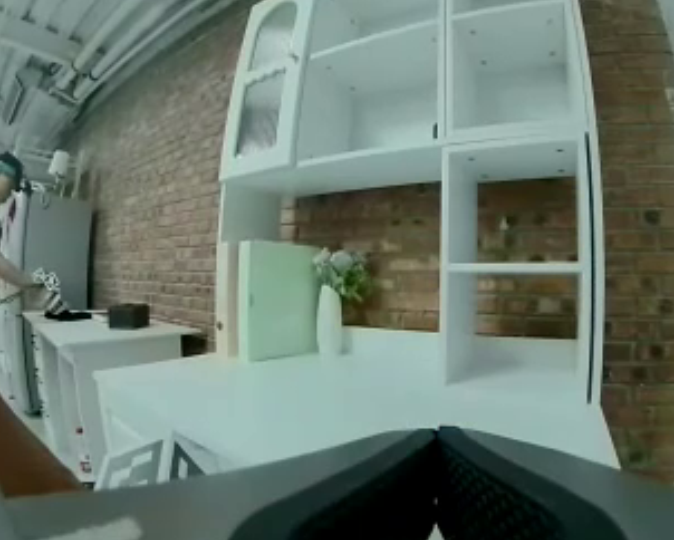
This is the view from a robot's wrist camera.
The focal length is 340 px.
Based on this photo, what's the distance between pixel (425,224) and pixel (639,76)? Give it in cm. 78.2cm
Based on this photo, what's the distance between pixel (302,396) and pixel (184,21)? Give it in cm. 253.1cm
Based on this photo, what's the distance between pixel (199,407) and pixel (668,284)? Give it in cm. 109.0cm
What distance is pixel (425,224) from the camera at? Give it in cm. 98.9cm
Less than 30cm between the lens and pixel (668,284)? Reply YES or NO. NO
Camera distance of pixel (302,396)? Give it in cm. 65.9cm
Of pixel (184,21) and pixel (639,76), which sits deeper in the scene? Pixel (184,21)
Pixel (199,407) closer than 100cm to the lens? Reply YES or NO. YES
